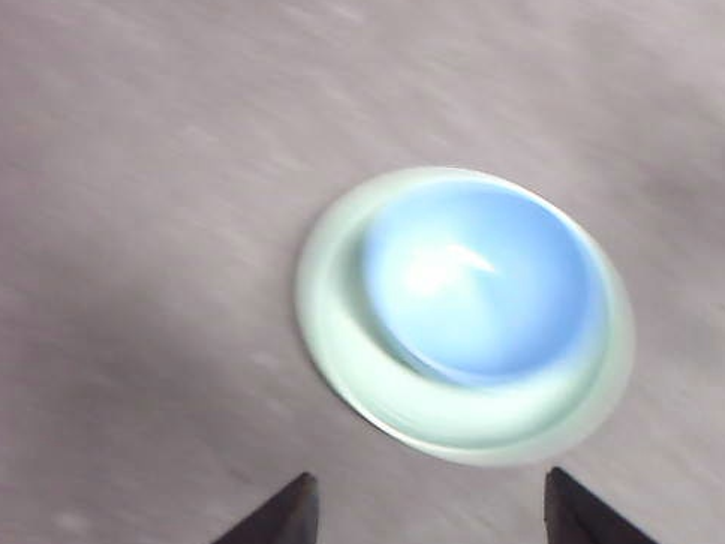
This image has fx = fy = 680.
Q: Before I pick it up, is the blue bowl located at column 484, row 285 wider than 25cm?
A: No.
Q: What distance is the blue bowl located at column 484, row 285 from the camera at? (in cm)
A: Around 45.1cm.
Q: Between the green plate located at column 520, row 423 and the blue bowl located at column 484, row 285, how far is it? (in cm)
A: Around 9.5cm.
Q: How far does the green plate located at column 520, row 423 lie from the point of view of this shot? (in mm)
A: Around 416mm.
